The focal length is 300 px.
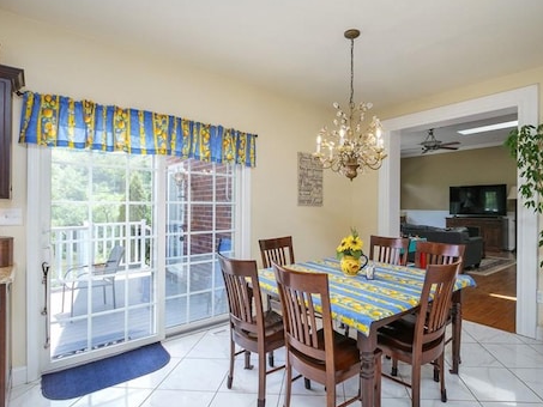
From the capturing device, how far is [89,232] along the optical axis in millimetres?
2781

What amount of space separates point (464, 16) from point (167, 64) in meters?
2.61

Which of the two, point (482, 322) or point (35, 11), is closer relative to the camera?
point (35, 11)

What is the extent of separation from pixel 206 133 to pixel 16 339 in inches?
87.5

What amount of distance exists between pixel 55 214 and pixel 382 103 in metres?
3.81

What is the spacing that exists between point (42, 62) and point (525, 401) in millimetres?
4305

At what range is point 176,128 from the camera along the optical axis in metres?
3.02

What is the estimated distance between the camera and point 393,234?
162 inches

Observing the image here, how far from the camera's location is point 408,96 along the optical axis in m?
3.66

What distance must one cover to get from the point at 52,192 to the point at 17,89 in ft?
2.51

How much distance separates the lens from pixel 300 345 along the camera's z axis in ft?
5.63

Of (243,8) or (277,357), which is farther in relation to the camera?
(277,357)

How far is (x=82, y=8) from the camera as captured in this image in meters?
2.33

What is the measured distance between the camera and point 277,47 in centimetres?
267

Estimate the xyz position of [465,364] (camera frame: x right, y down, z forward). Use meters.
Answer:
(1.66, 1.37, 2.37)

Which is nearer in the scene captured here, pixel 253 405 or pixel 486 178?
pixel 253 405

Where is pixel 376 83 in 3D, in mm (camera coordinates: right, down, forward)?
(1221, -1371, 3303)

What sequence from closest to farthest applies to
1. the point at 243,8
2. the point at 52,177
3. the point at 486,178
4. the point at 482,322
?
1. the point at 243,8
2. the point at 52,177
3. the point at 482,322
4. the point at 486,178

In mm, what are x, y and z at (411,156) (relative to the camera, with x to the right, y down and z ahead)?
(4638, -1544, 9353)

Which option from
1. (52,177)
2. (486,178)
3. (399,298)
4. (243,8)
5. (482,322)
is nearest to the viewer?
(399,298)

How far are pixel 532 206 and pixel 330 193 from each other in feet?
7.73

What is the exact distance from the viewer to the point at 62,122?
8.31 ft

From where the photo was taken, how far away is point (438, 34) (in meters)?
2.30
